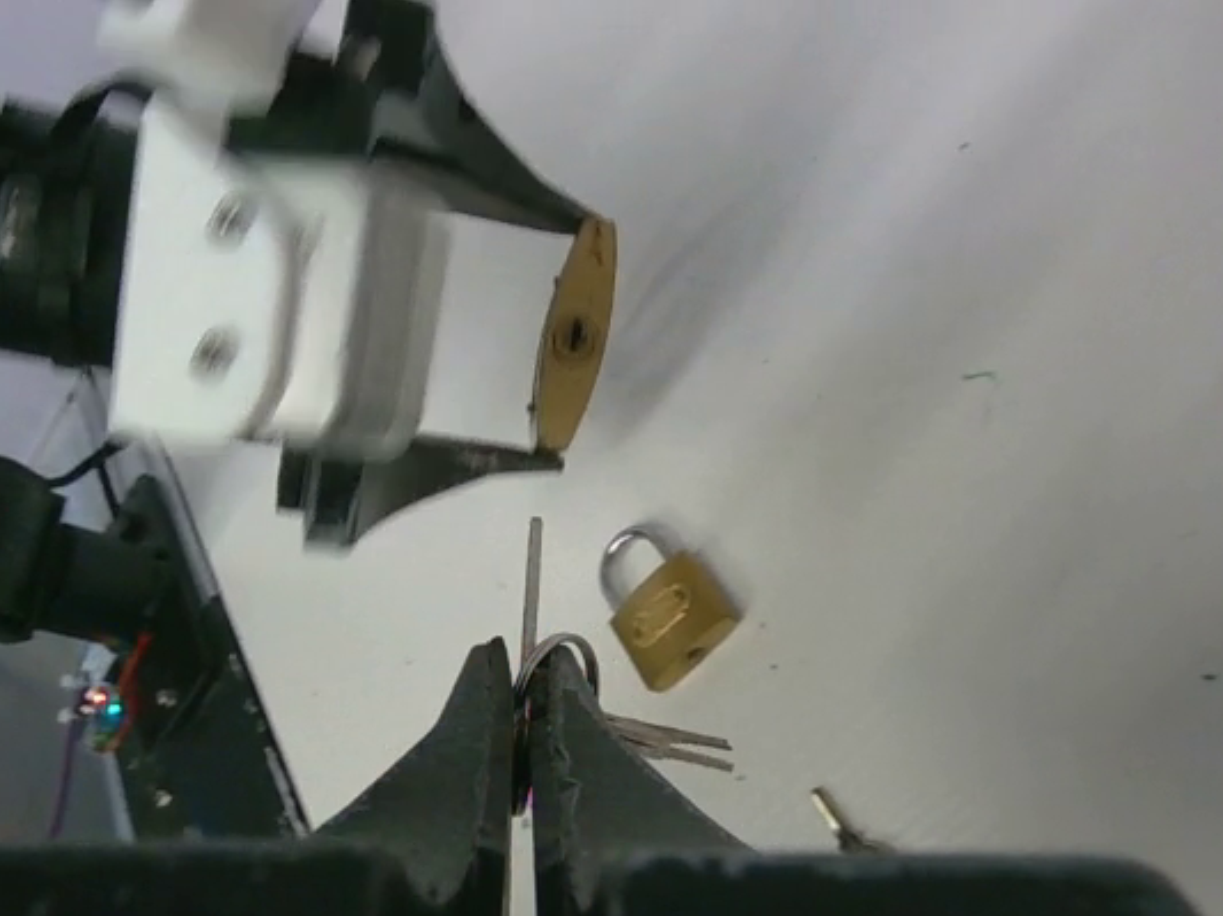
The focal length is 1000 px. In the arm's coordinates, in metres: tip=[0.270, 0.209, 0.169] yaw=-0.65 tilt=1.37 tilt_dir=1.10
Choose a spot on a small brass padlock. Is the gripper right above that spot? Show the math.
Small brass padlock: pixel (673, 623)
Going straight down, the gripper lands at: (929, 802)
Error right in the image ≈ -0.070 m
Error up in the image ≈ 0.065 m
Image right, in the arm's axes = (cos(yaw), sin(yaw)) = (cos(-0.65), sin(-0.65)) = (0.796, -0.605)
Image up, in the arm's axes = (-sin(yaw), cos(yaw)) = (0.605, 0.796)
Move = error right * image right + error up * image up = -0.070 * (0.796, -0.605) + 0.065 * (0.605, 0.796) = (-0.016, 0.094) m
Goal = tip + move = (0.270, 0.209) + (-0.016, 0.094) = (0.254, 0.303) m
Distance to move = sqrt((-0.016)^2 + 0.094^2) = 0.095 m
Lined up (within 0.02 m)? 0.095 >= 0.02, so no
